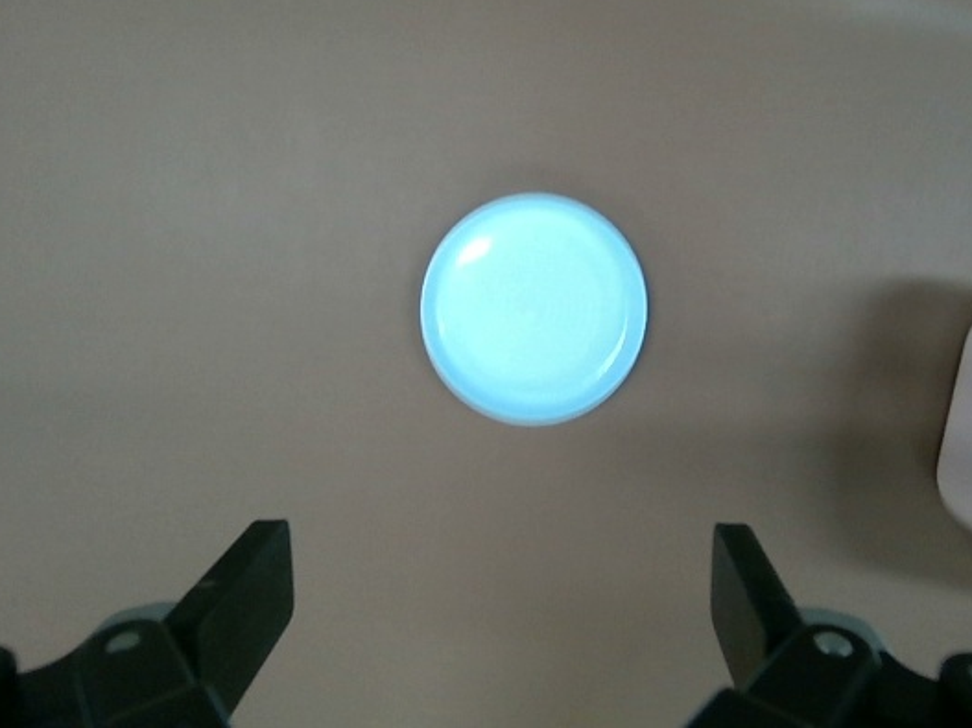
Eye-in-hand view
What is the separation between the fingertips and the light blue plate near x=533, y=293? about 0.44 meters
